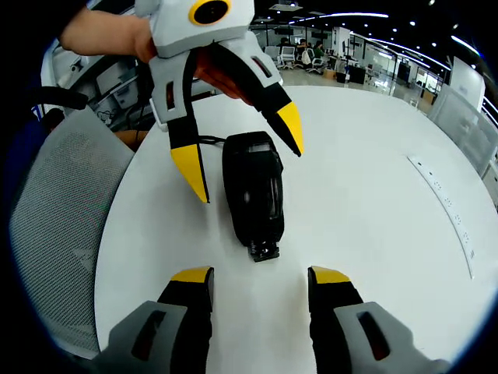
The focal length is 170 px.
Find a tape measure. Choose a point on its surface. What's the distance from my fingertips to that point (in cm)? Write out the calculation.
Where the fingertips would meet: pixel (260, 266), depth: about 12.5 cm
Tape measure: pixel (254, 191), depth: about 12.1 cm
Forward = object depth - fingertip depth = 12.1 - 12.5 = -0.4 cm
Right of the fingertips: about -0.5 cm
Down from the fingertips: about -6.2 cm
Total distance = sqrt(forward^2 + right^2 + down^2) = sqrt((-0.4)^2 + (-0.5)^2 + (-6.2)^2) = 6.2 cm
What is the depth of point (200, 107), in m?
0.424
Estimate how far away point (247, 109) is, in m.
0.366
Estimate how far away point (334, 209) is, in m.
0.173
